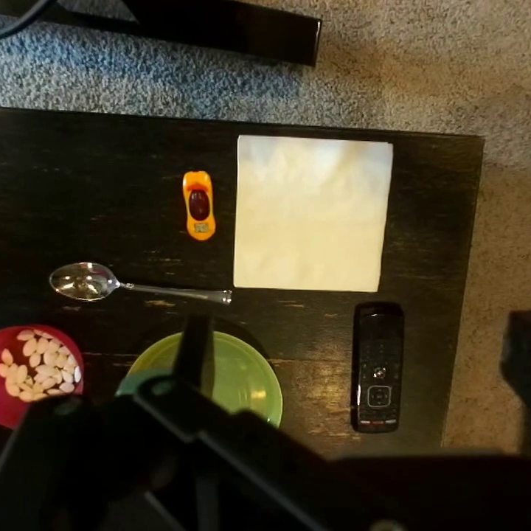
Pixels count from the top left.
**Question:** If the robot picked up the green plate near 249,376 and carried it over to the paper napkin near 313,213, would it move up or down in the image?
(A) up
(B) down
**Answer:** A

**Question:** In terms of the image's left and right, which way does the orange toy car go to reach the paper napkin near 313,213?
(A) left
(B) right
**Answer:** B

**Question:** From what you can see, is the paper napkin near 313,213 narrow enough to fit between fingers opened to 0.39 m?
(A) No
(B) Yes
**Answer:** B

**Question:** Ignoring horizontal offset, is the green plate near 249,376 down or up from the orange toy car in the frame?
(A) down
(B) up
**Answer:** A

